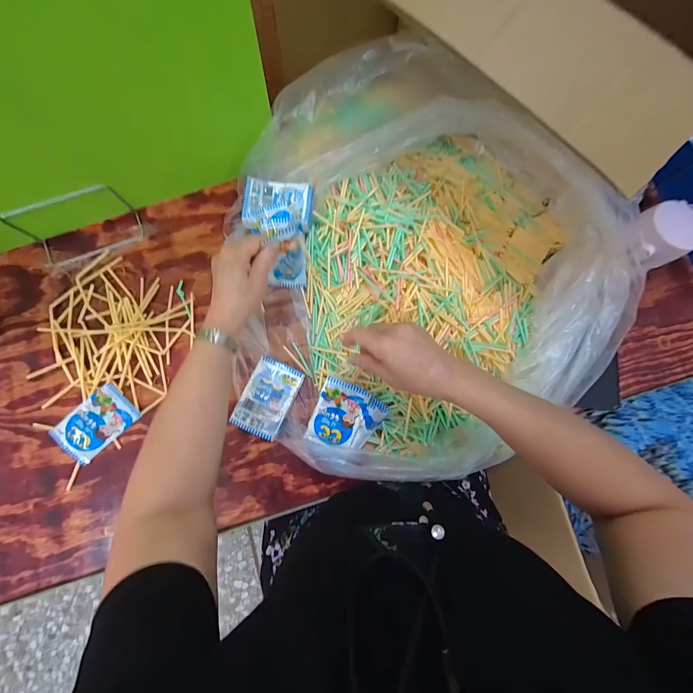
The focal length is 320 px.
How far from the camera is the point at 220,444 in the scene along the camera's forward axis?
0.354 metres

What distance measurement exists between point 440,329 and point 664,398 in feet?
2.175

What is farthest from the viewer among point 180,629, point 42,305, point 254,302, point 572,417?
point 42,305

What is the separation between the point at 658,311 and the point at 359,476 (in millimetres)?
579

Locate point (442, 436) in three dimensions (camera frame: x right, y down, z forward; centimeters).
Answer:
(13.6, 12.6, 45.5)

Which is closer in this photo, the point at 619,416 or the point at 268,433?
the point at 268,433

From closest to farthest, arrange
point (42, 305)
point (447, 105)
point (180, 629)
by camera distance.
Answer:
point (180, 629)
point (447, 105)
point (42, 305)

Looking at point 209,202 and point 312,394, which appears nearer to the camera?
point 312,394

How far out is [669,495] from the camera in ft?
0.867

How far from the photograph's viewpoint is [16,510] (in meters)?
0.452

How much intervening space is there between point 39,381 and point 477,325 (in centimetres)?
64.2

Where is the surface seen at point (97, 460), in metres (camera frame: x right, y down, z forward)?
(-0.358, 0.164, 0.464)

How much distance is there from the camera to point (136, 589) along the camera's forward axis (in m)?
0.244

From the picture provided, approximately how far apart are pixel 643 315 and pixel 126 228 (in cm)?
89.0

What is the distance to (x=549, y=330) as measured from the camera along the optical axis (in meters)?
0.425

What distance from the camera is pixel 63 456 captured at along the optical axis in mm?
465

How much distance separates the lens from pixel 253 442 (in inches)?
18.92

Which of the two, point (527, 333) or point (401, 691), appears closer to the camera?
point (401, 691)

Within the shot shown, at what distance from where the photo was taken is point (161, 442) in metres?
0.307

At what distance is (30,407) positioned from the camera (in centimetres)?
47.3

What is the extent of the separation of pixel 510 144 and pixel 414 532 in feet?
1.625

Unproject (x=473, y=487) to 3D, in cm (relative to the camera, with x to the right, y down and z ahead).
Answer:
(20.2, 22.5, 51.3)

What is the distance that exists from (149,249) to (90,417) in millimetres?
269
